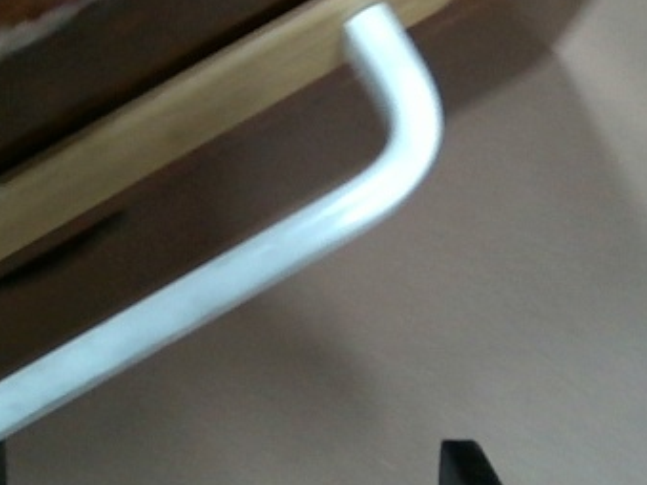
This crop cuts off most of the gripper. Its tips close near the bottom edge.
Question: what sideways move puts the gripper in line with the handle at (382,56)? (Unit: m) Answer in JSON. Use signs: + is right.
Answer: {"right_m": 0.029}

